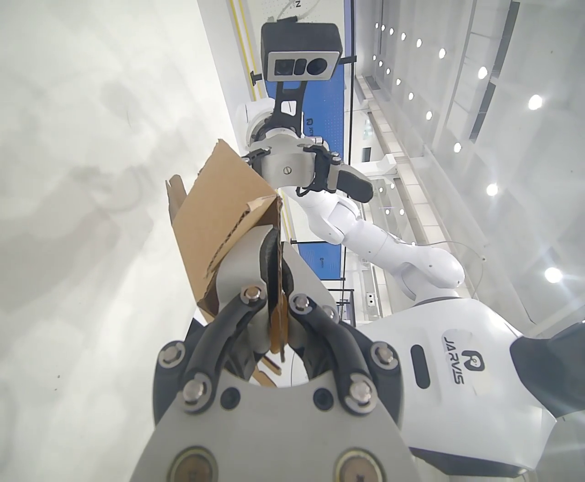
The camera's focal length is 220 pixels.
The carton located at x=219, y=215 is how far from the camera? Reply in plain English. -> The z-distance from the camera to the carton located at x=219, y=215 is 11.6 cm.
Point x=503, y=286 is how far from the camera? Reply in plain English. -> The z-distance from the camera to point x=503, y=286 is 346.2 cm.
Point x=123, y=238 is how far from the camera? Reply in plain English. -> The z-distance from the camera to point x=123, y=238 is 26.4 cm.
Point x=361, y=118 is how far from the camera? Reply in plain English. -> The z-distance from the camera to point x=361, y=118 is 604.5 cm.
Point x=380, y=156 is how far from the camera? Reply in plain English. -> The z-distance from the camera to point x=380, y=156 is 613.1 cm.
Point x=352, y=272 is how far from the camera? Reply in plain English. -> The z-distance from the camera to point x=352, y=272 is 539.8 cm.
